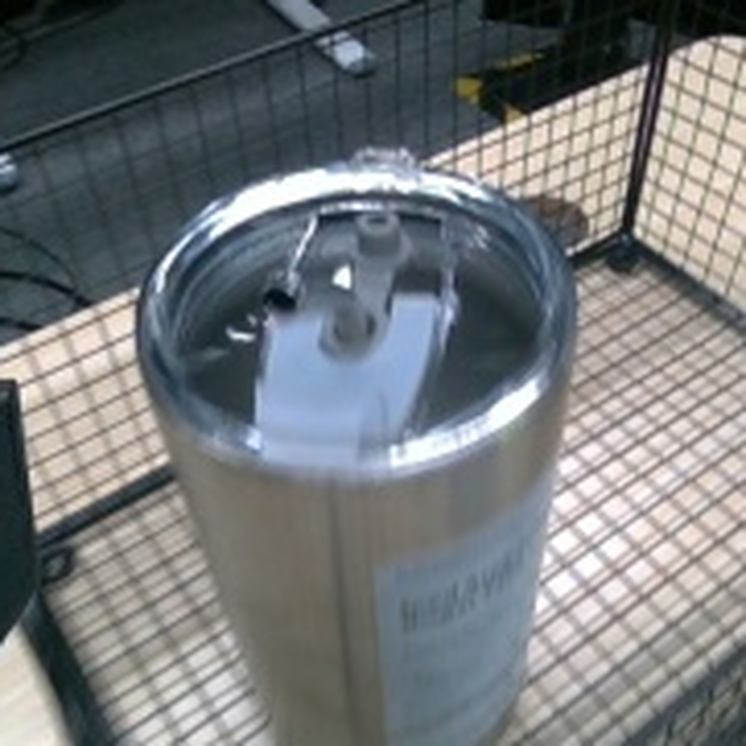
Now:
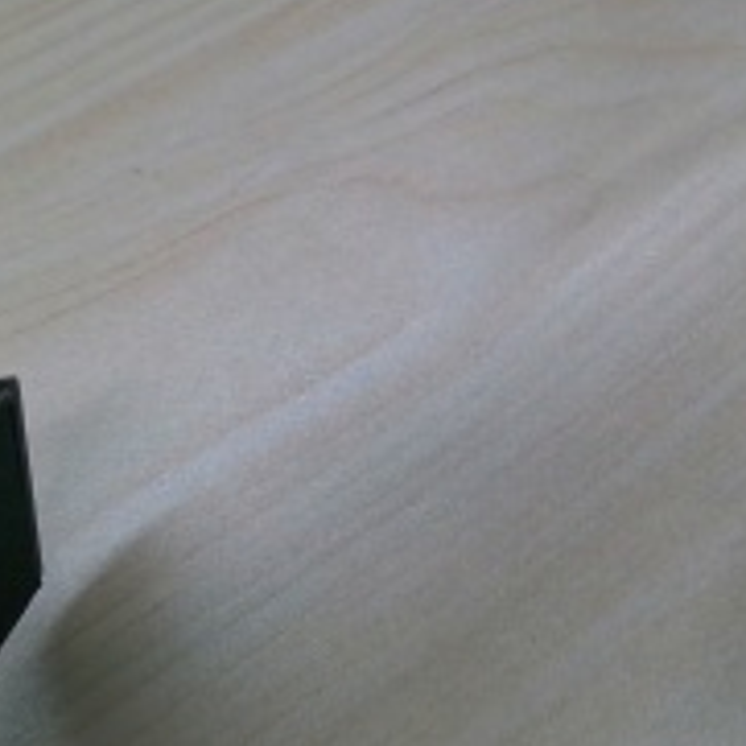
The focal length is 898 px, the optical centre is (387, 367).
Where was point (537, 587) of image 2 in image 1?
out of view
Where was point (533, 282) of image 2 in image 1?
out of view
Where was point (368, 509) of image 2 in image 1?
out of view
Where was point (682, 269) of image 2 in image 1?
out of view
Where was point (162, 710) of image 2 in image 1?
out of view
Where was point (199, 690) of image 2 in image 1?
out of view
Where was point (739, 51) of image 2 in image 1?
out of view
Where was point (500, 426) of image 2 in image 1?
out of view
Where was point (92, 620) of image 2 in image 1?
out of view
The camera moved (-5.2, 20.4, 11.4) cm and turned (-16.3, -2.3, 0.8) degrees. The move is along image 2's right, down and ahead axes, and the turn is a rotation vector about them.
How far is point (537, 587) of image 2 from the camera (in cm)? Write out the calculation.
Match in image 1: out of view, so can't triangulate
Depth by eye ~ 10.0 cm
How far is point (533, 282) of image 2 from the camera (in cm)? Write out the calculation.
Match in image 1: out of view, so can't triangulate
Depth by eye ~ 11.8 cm
